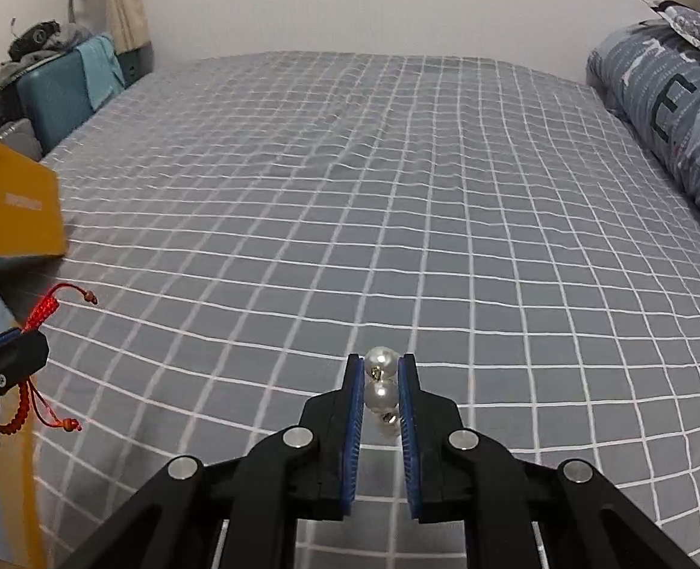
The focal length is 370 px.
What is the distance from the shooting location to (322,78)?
0.824 m

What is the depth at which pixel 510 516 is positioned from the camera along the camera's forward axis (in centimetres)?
4.9

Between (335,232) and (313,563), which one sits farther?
(335,232)

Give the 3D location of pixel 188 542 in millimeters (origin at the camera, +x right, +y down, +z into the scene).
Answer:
(-29, 44, 49)

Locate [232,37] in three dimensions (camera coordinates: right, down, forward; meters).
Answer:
(-0.387, -0.764, 0.934)

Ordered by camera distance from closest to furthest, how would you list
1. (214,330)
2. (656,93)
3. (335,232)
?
(214,330)
(335,232)
(656,93)

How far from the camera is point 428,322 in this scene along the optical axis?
1.042ft

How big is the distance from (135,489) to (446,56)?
1.107m

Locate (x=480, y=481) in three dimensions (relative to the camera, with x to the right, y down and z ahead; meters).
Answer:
(0.023, 0.037, 0.059)

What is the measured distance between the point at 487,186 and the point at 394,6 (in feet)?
2.291

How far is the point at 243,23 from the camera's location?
89.9 centimetres

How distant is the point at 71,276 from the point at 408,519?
1.480 ft

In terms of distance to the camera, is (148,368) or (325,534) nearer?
(325,534)

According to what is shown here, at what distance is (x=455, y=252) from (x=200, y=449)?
314 millimetres

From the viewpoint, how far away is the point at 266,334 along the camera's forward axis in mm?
312

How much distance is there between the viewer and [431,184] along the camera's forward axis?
505 mm

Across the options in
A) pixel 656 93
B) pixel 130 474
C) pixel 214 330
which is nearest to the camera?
pixel 130 474

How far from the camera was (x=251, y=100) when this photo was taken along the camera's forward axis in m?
0.773

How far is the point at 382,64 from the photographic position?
0.860 metres

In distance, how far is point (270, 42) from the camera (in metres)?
0.938

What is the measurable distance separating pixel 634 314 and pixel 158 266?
20.61 inches

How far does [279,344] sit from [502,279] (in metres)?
0.227

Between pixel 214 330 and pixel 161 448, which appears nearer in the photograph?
pixel 161 448
